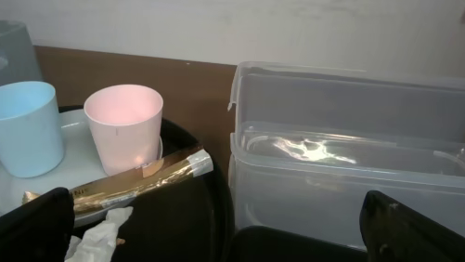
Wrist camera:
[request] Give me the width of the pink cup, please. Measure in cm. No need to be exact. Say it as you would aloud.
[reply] seven centimetres
